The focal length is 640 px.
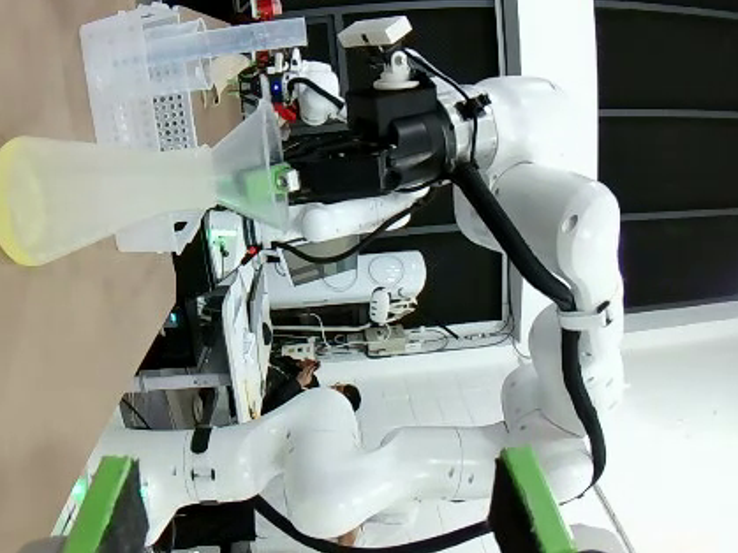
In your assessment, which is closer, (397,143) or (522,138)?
(397,143)

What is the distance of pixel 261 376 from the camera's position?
2.525 m

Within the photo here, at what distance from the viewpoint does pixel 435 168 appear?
0.540 meters

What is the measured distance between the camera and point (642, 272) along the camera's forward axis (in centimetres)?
498.6

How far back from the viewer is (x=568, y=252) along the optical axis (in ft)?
1.766

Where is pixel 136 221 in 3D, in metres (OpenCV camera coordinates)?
(-0.170, -0.041, 0.446)

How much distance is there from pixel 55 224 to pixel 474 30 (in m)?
4.489

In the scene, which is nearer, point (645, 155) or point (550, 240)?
point (550, 240)

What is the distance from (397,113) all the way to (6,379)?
0.373 meters

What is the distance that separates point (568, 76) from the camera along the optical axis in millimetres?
4265

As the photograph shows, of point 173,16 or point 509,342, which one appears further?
point 509,342

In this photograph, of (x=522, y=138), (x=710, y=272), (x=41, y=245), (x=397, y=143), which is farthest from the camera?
(x=710, y=272)

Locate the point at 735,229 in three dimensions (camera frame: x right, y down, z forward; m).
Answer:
(3.230, -0.420, 4.970)

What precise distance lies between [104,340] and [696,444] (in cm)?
399.3

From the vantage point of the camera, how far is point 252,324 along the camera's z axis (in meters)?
2.414

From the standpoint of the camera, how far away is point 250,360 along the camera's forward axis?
2.296 m

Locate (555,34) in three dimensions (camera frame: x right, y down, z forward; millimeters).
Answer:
(1333, -1700, 4154)

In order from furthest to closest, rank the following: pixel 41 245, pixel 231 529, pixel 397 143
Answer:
pixel 231 529 > pixel 397 143 > pixel 41 245

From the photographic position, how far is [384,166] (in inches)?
19.23

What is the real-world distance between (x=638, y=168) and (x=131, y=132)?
471.2cm

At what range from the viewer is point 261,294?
2662mm

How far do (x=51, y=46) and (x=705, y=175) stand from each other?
528.0 cm

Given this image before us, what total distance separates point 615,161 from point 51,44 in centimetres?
469.1
